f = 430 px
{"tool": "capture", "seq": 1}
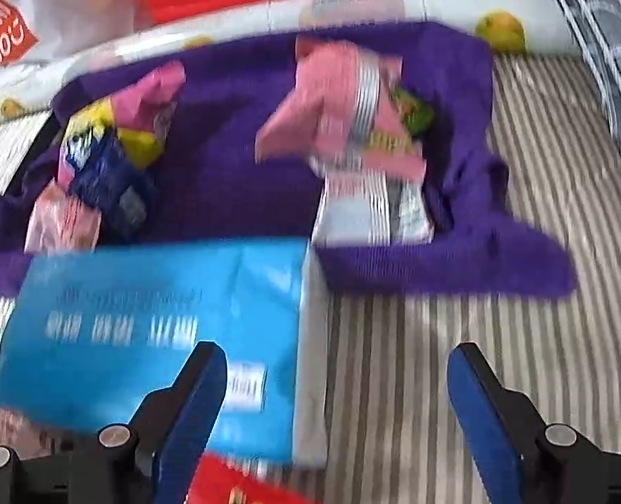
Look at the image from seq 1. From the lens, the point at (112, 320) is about 16.5 centimetres away.
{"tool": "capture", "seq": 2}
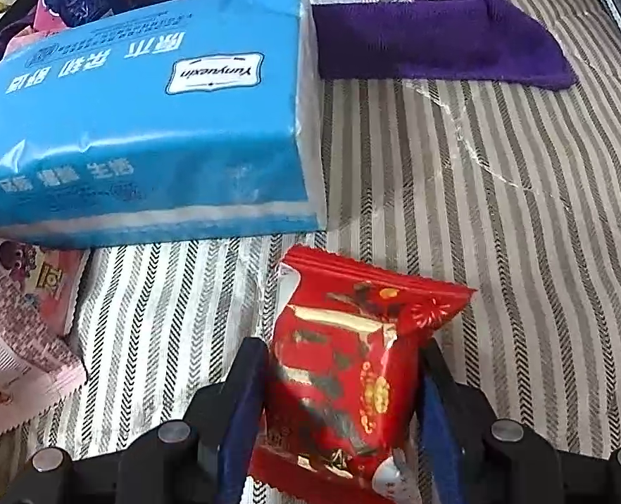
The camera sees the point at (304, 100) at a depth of 11.7 centimetres.
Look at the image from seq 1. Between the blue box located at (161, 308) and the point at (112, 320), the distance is 2.4 centimetres.
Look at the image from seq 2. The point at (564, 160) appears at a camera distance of 15.6 centimetres.
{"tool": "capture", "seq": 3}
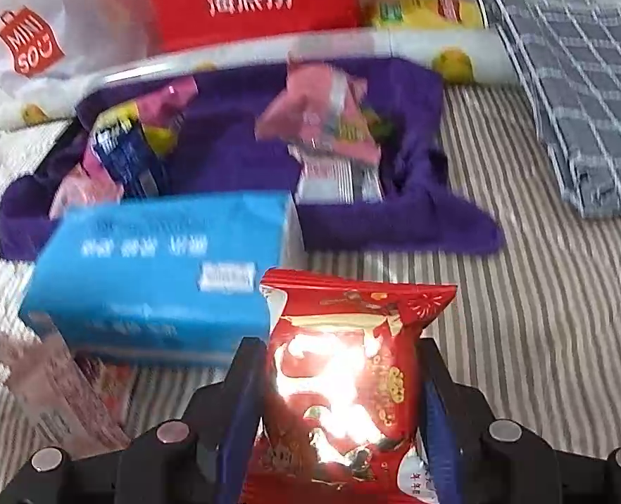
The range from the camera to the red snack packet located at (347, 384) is 9.4 centimetres.
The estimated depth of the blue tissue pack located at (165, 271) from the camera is 20.6 centimetres.
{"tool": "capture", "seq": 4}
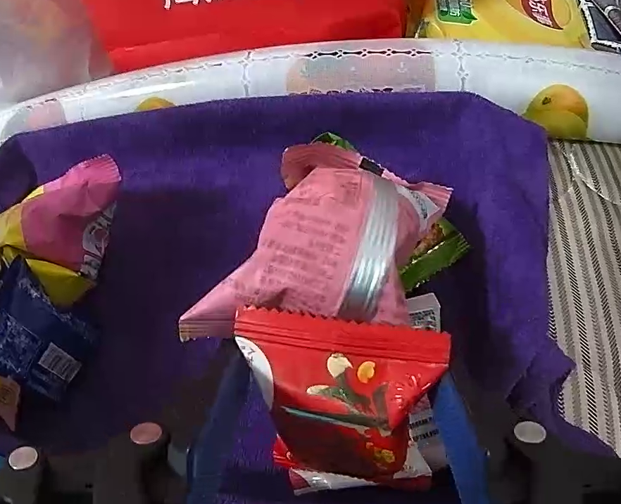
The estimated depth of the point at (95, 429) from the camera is 17.4 centimetres.
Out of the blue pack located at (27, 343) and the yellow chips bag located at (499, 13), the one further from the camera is the yellow chips bag.
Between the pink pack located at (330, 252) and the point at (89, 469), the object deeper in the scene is the pink pack located at (330, 252).
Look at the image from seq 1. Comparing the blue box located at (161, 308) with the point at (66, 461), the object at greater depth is the blue box located at (161, 308).
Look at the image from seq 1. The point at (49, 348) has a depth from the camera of 16.3 centimetres.
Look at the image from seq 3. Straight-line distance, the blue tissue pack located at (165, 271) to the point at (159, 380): 7.2 centimetres.
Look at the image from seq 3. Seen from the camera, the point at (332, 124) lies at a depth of 26.1 centimetres.
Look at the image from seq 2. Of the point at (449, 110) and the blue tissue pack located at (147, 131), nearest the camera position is the blue tissue pack located at (147, 131).
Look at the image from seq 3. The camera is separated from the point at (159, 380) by 23.3 centimetres.
